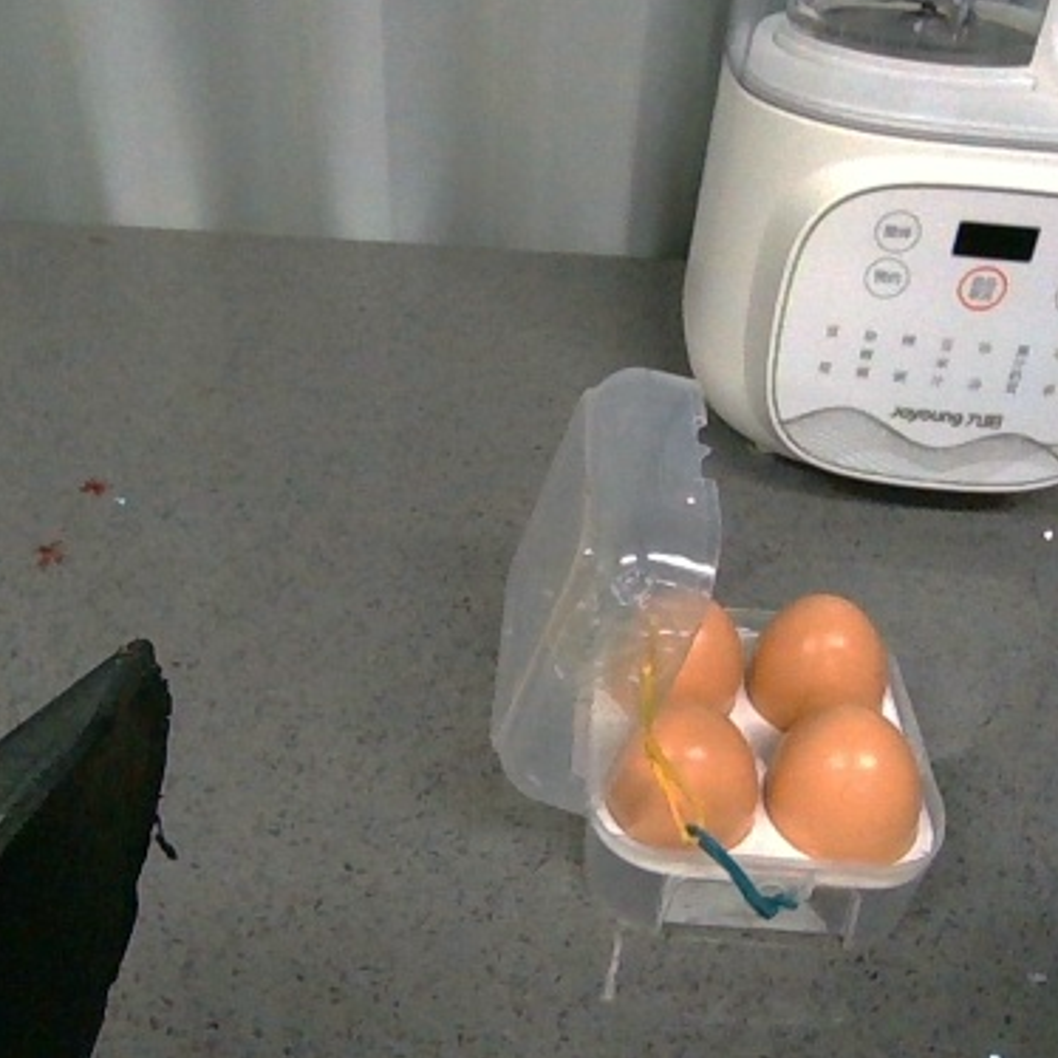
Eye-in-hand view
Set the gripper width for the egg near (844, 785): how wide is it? 4.1 centimetres
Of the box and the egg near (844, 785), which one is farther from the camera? the egg
